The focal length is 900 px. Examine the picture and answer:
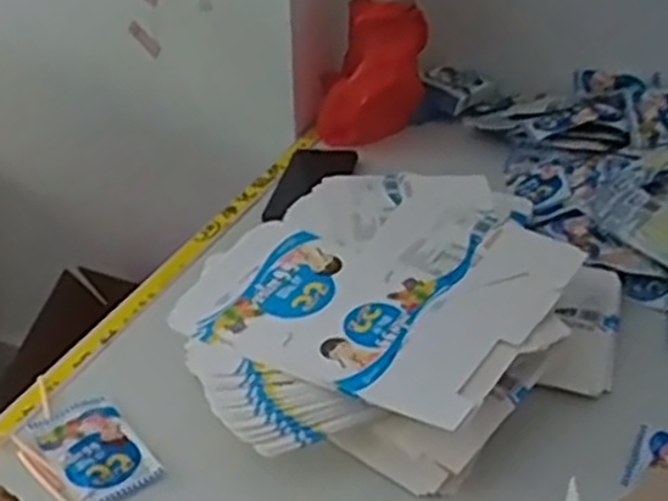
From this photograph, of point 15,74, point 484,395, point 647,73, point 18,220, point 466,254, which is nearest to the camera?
point 484,395

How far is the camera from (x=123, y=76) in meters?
1.195

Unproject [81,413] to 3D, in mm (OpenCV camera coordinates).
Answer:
(-201, 130, 716)

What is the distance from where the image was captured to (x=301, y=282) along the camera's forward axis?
75.0cm

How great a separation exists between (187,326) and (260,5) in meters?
0.478

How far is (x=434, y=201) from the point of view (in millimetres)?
830

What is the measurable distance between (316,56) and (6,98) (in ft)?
1.614

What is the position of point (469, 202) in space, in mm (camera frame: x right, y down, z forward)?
(125, -44, 830)

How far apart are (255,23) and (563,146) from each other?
0.383 meters

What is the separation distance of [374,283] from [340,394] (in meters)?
0.120

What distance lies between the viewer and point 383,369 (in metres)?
0.657

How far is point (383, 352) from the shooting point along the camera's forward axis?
68.5 cm

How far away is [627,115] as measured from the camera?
39.46 inches

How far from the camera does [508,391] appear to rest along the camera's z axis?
0.688 metres

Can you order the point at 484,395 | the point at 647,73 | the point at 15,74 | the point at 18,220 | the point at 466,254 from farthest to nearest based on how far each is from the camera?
the point at 18,220
the point at 15,74
the point at 647,73
the point at 466,254
the point at 484,395

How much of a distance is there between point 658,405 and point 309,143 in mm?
553

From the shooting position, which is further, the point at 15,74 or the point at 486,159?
the point at 15,74

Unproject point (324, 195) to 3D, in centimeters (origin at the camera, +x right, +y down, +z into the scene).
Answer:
(-0.9, -5.1, 84.7)

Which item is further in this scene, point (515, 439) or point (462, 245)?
point (462, 245)

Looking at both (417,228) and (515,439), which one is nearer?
(515,439)

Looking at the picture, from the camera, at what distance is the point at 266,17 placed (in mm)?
1044

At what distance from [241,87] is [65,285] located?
42.9 centimetres

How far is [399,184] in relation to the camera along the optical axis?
2.810 feet
